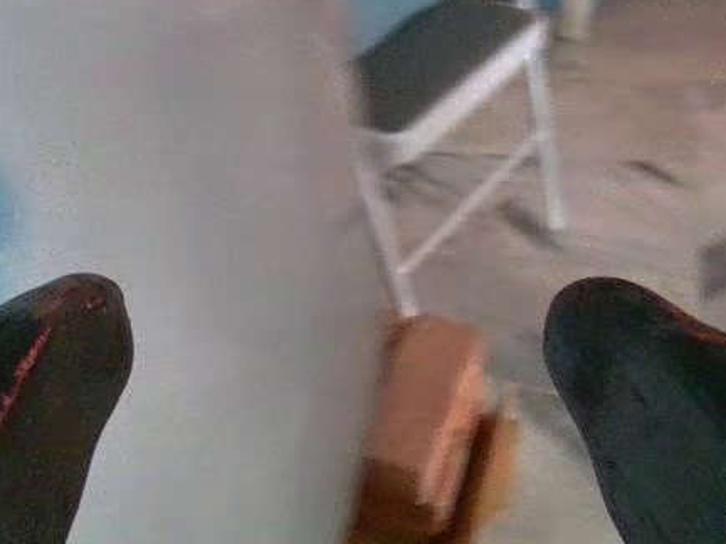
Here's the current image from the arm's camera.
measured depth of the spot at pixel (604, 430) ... 4 in
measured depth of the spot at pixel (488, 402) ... 37 in
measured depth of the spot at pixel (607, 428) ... 4 in
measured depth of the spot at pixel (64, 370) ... 3 in
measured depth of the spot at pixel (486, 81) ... 34 in
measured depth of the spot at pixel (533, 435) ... 35 in
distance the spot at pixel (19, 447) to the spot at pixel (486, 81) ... 34 in
